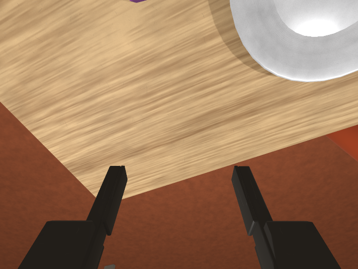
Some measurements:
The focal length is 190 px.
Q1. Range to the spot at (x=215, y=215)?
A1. 1.926 meters

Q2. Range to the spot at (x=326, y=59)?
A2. 0.252 meters

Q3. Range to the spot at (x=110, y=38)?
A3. 0.247 meters

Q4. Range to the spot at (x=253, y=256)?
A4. 2.388 meters

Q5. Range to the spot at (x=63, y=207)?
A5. 1.823 meters

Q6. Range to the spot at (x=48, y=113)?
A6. 0.303 meters

